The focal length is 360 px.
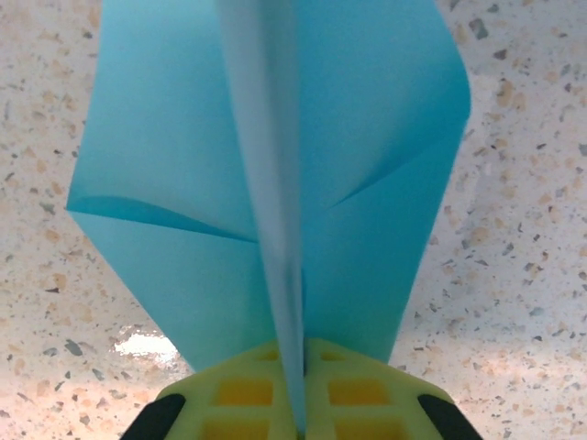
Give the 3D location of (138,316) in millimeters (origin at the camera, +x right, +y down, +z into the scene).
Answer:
(-40, 24, 90)

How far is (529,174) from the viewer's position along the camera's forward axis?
8.7 centimetres

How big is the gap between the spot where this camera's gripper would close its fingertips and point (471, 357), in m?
0.048

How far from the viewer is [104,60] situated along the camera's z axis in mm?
76

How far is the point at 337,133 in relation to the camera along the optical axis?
0.268ft

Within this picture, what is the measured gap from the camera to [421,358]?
0.097m

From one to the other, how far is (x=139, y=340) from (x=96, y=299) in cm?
1.5

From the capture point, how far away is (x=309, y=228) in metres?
0.085

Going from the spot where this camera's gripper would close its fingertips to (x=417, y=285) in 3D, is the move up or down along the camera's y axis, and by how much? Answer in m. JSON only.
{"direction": "up", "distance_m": 0.019}

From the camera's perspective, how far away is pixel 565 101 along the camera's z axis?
0.084 metres

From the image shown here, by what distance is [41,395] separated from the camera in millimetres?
94

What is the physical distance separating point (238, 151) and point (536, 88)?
0.071m

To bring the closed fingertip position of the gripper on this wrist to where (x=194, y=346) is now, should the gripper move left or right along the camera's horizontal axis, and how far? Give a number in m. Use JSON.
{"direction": "left", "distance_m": 0.027}

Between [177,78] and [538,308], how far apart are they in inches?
4.24

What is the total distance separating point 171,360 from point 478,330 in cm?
8.2

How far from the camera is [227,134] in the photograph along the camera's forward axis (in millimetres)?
81

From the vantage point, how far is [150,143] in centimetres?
8.0

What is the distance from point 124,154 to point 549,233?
0.106 meters

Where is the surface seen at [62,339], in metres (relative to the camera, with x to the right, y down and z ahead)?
(-0.059, 0.030, 0.091)

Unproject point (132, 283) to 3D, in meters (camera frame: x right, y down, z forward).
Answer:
(-0.040, 0.015, 0.087)

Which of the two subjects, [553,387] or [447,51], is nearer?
[447,51]

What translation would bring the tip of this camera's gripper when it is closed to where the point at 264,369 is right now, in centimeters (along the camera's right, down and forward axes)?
(-0.7, -0.5, -2.1)

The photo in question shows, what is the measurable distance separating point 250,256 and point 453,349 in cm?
6.1

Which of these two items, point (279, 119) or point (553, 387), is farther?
point (553, 387)
